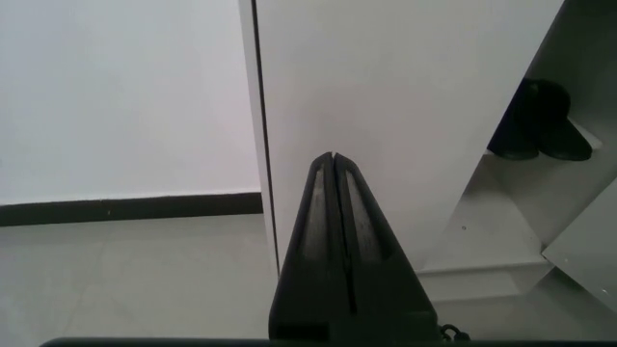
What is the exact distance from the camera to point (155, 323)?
1.956 ft

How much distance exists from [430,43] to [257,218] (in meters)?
0.589

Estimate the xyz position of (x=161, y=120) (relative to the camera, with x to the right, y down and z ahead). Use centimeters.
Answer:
(-27.0, -10.5, 58.0)

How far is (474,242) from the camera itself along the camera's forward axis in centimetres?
57.2

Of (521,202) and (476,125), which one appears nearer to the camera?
(476,125)

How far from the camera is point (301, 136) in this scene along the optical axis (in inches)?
11.39

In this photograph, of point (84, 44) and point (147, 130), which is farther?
point (147, 130)

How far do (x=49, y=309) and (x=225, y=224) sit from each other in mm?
367

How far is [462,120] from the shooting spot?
30.4cm

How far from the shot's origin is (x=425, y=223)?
0.417 meters

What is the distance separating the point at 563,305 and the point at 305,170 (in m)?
0.669

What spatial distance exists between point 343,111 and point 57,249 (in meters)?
0.754

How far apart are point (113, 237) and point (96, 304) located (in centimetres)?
15.2

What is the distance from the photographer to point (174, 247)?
27.68 inches

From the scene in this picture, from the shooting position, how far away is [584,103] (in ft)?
1.556

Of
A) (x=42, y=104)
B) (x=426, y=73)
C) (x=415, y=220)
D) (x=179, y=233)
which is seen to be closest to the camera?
(x=426, y=73)

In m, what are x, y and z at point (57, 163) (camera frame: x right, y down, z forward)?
(-0.503, -0.027, 0.631)

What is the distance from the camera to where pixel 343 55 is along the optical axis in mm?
242

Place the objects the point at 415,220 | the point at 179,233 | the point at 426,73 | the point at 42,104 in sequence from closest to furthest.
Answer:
the point at 426,73, the point at 415,220, the point at 42,104, the point at 179,233

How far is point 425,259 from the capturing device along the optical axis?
48.7cm

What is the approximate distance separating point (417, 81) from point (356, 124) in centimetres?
6.3

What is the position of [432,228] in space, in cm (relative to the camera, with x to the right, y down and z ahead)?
(16.9, 7.1, 42.8)
